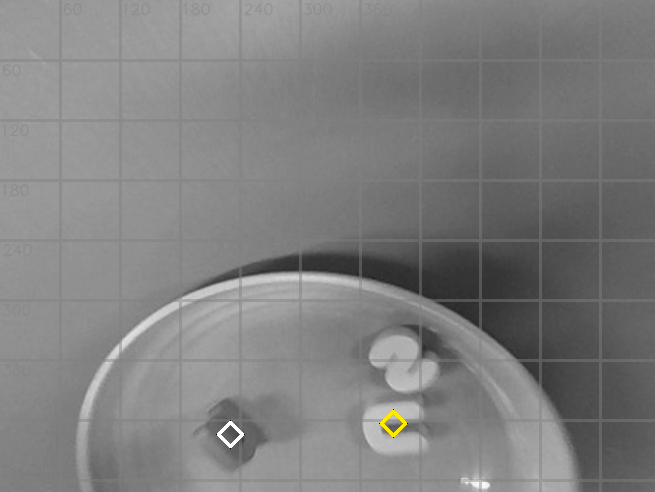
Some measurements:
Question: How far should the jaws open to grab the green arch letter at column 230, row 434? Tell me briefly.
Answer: Somewhere near 0.9 inches.

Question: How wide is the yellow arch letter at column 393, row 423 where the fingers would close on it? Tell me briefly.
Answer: That'd be about 0.9 inches.

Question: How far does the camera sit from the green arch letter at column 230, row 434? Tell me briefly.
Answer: 10.2 inches, roughly.

